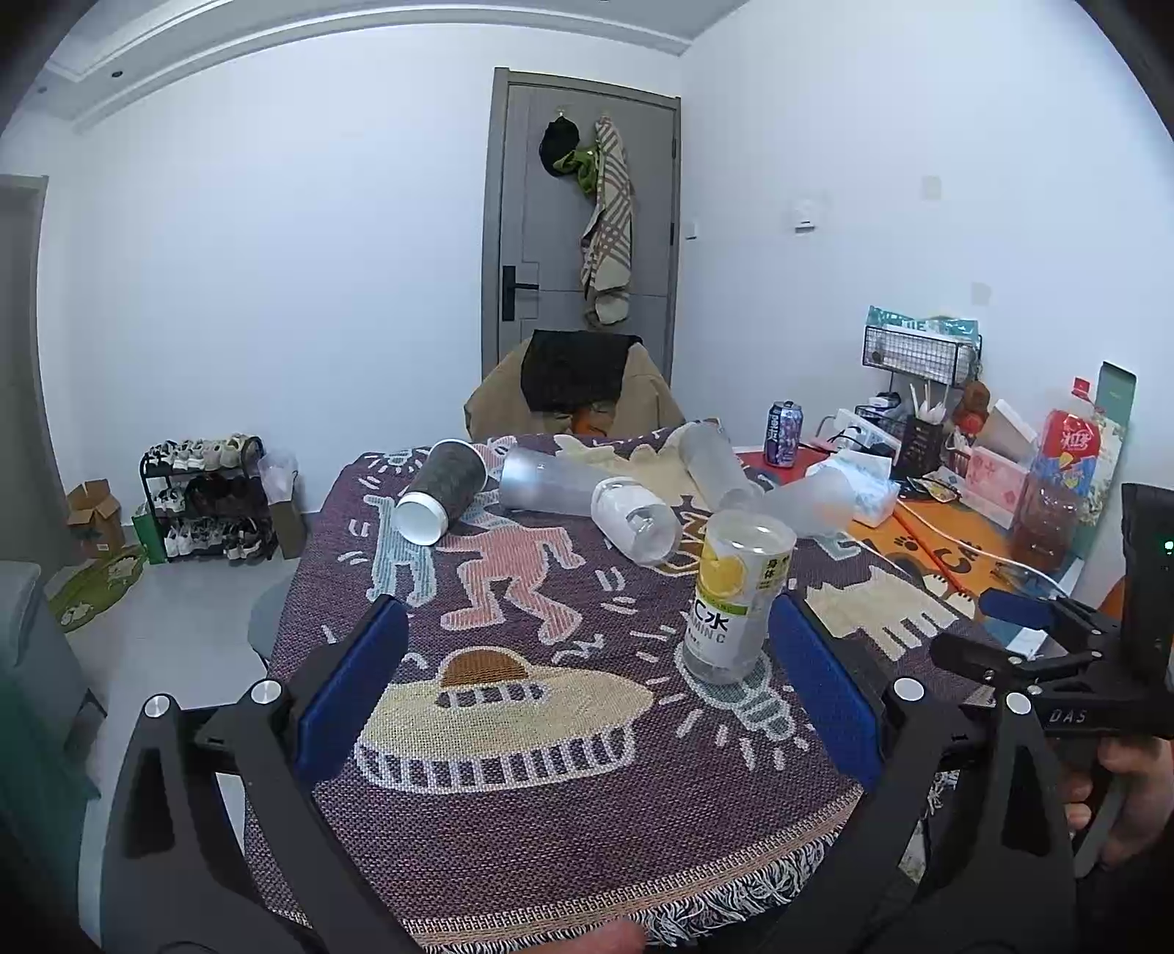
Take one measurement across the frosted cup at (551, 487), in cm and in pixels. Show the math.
True span ≈ 7.1 cm
Edge pixels: (546, 512), (559, 457)
Span in the image = √((559 − 546)² + (512 − 457)²) = 57 px
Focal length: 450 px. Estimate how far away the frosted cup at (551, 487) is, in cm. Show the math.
Depth = focal length × true span ÷ span in the image = 450 × 7.1 ÷ 57 = 56.1 cm
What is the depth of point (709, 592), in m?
0.29
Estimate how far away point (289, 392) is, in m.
1.61
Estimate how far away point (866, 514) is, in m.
0.56
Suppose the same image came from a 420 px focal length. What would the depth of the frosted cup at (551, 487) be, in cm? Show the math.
Depth = focal length × true span ÷ span in the image = 420 × 7.1 ÷ 57 = 52.3 cm
